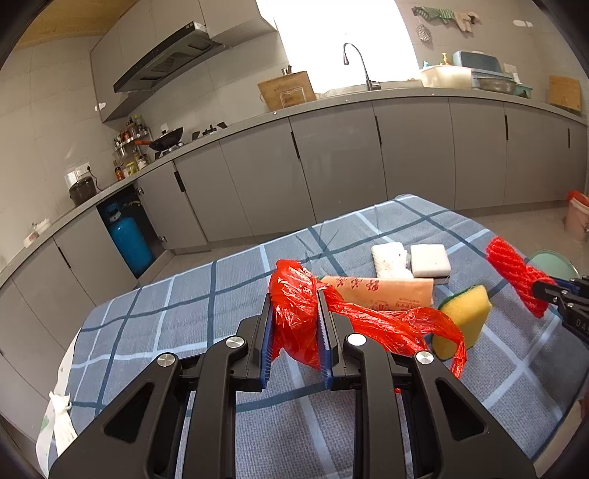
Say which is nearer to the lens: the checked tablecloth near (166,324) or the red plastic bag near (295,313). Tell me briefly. It's the red plastic bag.
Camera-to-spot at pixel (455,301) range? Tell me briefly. 15.5 cm, roughly.
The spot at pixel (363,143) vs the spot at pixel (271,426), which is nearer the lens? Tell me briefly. It's the spot at pixel (271,426).
